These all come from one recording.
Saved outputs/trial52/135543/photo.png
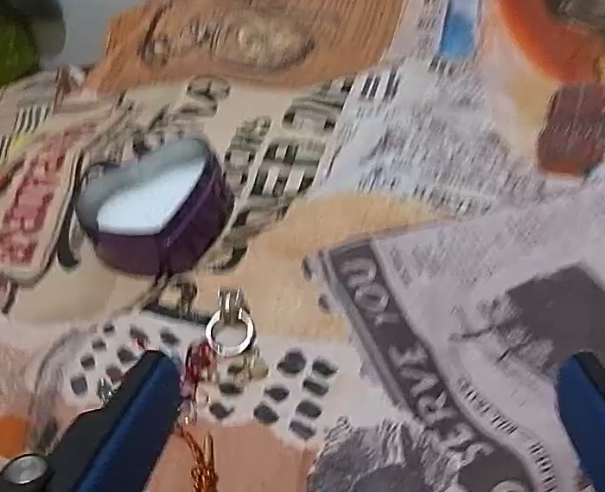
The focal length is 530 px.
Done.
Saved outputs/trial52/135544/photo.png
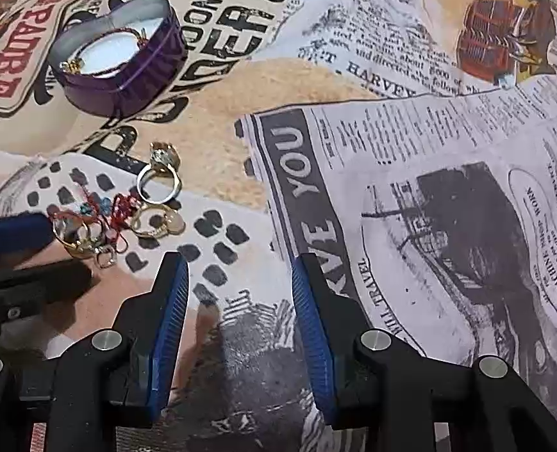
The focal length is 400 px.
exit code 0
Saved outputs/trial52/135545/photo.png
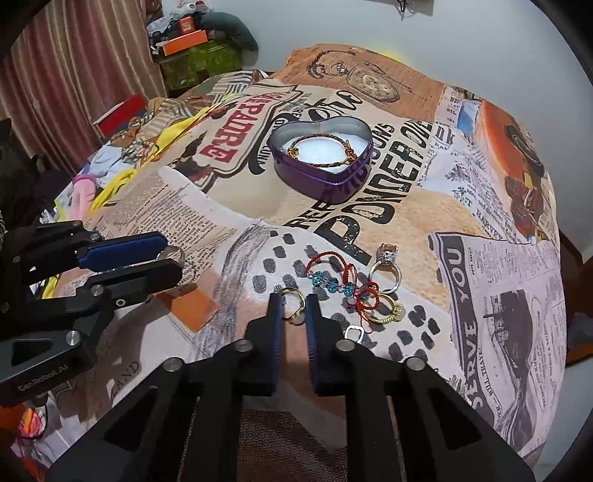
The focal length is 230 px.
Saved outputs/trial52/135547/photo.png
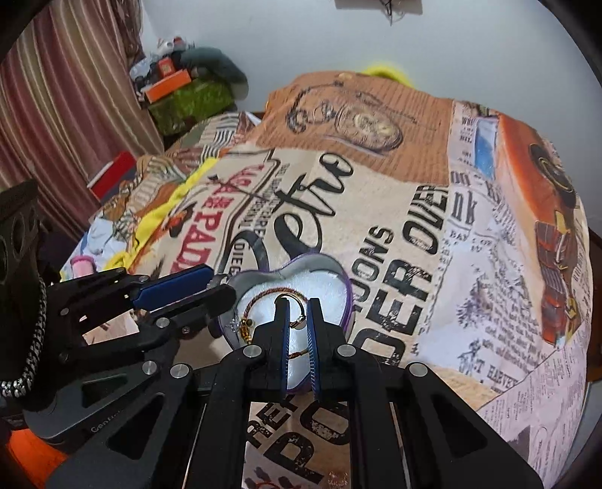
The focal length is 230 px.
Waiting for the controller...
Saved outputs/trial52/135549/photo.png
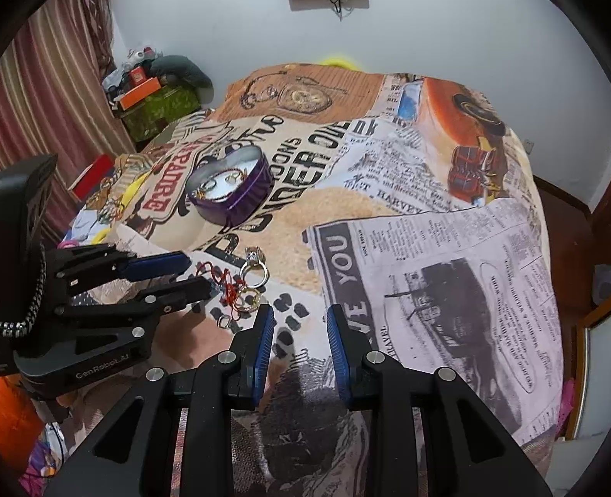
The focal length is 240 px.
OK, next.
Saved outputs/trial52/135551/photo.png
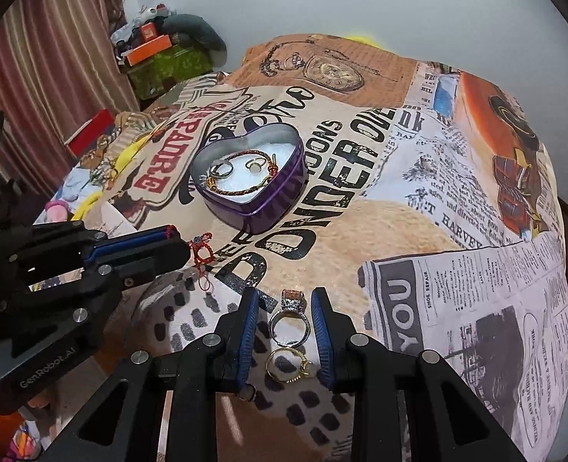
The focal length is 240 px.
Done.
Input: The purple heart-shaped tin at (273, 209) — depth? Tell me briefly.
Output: 179 millimetres.
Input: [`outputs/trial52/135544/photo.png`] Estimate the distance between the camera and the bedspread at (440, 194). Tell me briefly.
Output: Approximately 207 millimetres.
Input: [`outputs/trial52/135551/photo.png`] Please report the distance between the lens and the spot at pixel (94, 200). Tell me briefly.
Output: About 505 millimetres from the camera.
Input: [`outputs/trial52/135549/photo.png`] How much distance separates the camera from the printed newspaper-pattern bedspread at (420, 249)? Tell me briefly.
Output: Somewhere near 194 millimetres.
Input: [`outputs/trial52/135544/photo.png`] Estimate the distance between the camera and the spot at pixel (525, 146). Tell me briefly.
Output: 225 millimetres.
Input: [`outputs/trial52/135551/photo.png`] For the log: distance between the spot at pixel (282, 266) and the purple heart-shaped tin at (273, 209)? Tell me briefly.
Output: Roughly 55 millimetres in a straight line.
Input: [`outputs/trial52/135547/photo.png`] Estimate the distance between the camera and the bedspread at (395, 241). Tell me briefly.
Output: Maybe 196 millimetres.
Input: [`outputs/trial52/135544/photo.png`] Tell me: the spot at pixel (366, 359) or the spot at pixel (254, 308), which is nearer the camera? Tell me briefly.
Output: The spot at pixel (366, 359) is nearer.
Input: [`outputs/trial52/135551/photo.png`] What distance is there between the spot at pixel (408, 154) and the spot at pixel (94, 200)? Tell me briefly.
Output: Estimated: 716 millimetres.
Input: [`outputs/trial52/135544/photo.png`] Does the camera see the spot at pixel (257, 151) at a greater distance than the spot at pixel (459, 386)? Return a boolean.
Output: True
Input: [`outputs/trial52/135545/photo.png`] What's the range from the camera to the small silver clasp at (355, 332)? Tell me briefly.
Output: Roughly 115 millimetres from the viewpoint.
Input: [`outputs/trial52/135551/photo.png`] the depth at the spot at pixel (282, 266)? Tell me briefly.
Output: Somewhere near 139 millimetres.
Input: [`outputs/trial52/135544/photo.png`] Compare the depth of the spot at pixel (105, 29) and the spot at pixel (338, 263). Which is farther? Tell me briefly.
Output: The spot at pixel (105, 29), it's more distant.
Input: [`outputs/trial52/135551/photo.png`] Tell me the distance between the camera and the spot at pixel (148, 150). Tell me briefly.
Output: Its depth is about 276 millimetres.
